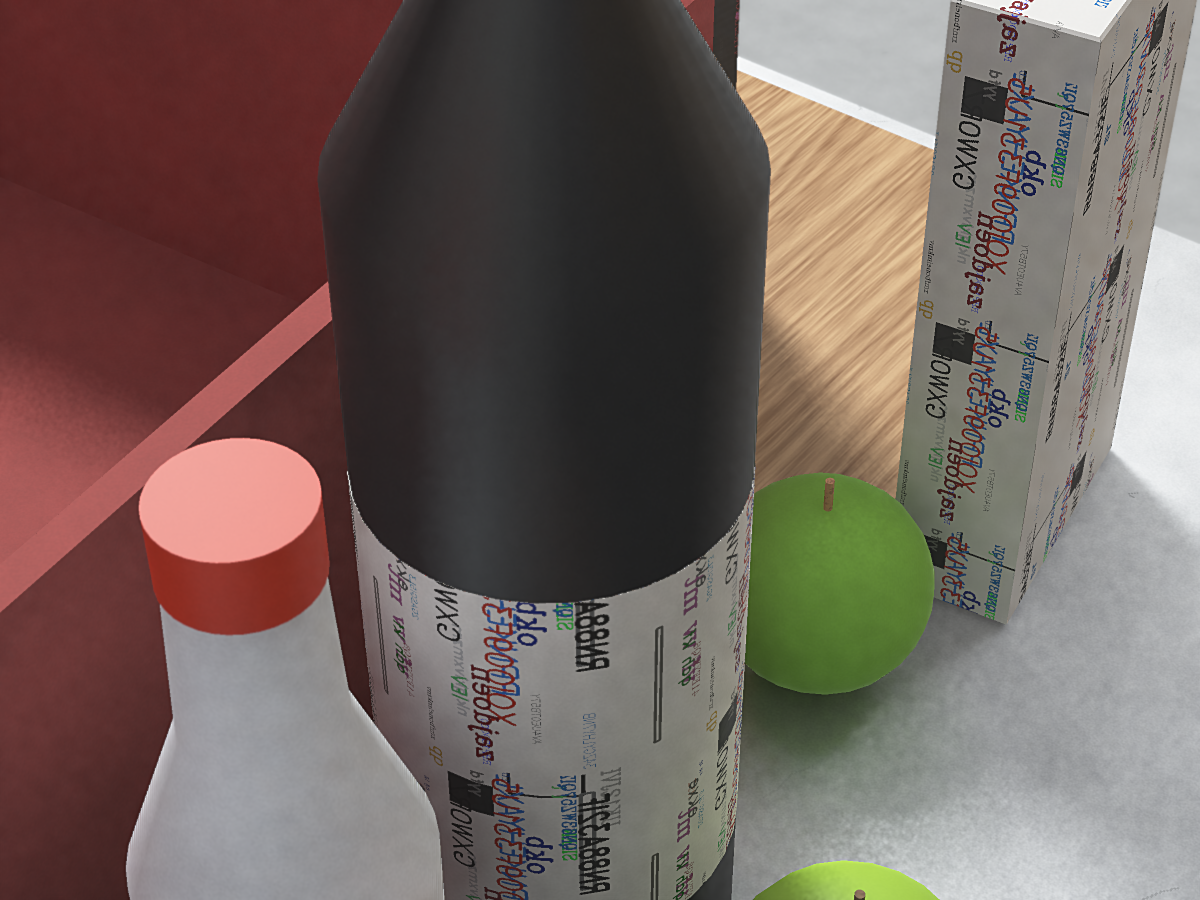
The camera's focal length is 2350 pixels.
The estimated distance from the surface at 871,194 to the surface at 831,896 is 14.1 inches.
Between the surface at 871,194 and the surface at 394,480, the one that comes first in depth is the surface at 394,480.
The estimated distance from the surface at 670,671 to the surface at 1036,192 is 6.6 inches.
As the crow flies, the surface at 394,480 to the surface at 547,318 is 2.4 inches.
